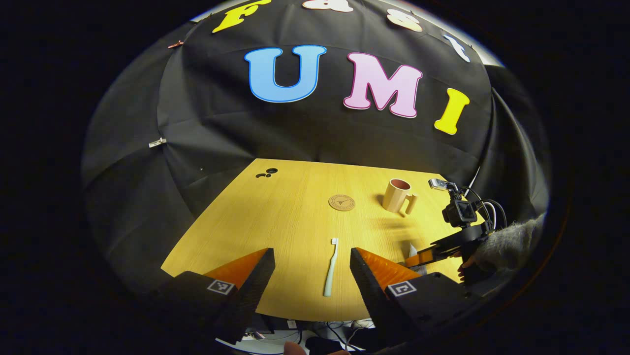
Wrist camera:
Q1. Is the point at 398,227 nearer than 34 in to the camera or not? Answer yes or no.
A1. yes

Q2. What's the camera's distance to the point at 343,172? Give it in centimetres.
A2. 71.0 cm

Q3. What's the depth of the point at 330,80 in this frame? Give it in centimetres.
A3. 49.6 cm

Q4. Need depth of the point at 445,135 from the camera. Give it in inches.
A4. 23.0 in

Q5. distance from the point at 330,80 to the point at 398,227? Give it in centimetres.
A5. 64.0 cm

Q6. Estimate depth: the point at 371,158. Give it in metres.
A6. 0.733 m

